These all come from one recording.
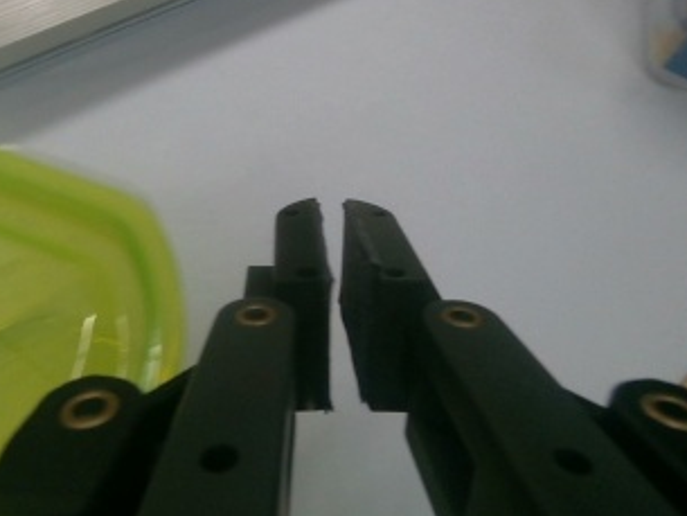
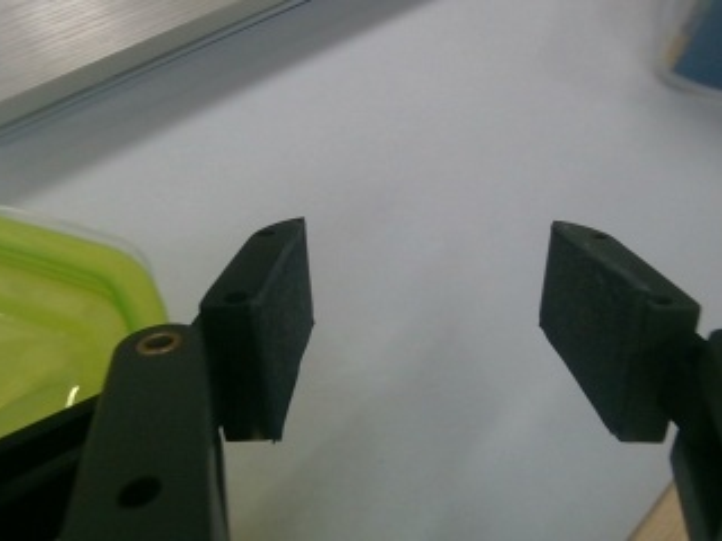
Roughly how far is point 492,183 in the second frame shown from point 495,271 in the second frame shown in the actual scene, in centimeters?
4 cm
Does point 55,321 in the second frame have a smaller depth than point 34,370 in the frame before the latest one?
No
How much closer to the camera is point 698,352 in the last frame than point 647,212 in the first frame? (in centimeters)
14 cm
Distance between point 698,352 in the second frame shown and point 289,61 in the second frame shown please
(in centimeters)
22 cm
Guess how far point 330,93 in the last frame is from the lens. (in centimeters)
23 cm
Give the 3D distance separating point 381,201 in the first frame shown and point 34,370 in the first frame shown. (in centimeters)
14 cm
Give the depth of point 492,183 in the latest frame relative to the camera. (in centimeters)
20 cm
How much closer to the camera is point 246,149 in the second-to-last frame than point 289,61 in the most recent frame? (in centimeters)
4 cm
